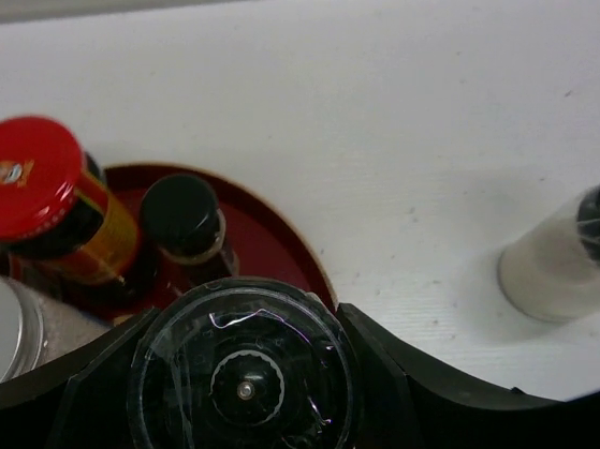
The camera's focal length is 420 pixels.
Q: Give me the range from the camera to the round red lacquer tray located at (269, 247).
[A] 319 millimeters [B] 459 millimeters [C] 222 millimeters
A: A
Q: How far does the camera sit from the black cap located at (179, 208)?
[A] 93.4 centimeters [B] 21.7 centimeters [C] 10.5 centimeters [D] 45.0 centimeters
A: B
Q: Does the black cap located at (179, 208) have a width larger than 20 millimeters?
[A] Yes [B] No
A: A
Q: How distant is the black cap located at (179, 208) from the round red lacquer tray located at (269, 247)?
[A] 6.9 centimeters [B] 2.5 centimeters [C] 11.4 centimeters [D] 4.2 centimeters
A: C
